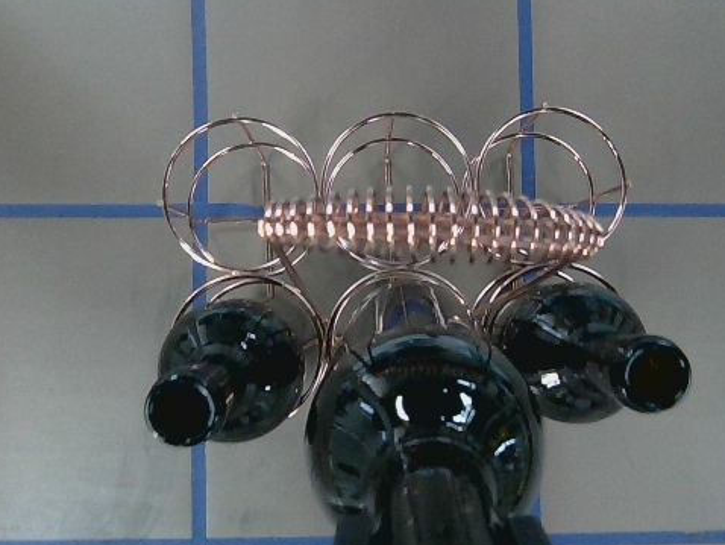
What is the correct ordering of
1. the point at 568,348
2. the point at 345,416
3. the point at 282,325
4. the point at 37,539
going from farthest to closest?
the point at 37,539
the point at 282,325
the point at 568,348
the point at 345,416

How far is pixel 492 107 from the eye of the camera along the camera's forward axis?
1.670ft

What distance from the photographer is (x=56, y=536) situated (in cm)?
49.5

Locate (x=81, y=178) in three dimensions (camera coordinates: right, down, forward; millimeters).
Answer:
(-200, -67, 510)

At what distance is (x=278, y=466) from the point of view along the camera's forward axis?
49.6 centimetres

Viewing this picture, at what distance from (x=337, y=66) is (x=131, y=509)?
0.35 meters

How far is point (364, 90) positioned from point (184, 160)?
139 mm

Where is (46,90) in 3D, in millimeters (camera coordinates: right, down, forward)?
(-225, -130, 513)

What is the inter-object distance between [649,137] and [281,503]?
0.37m

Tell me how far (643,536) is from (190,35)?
19.12 inches

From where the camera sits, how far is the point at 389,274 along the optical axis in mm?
377

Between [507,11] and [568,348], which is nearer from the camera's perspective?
[568,348]

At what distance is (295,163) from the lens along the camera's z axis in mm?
509

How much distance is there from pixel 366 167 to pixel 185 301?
16.0cm

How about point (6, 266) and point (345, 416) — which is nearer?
point (345, 416)

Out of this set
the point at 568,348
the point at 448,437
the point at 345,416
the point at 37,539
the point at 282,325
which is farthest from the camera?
the point at 37,539

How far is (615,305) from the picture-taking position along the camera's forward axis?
33.9cm

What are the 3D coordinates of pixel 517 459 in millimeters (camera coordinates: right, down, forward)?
(43, 52, 193)

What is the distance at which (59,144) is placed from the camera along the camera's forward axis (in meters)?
0.51

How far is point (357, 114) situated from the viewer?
0.51m

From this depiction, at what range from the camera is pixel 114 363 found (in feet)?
1.65

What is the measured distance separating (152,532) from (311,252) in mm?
226

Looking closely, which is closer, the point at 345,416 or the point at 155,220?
the point at 345,416
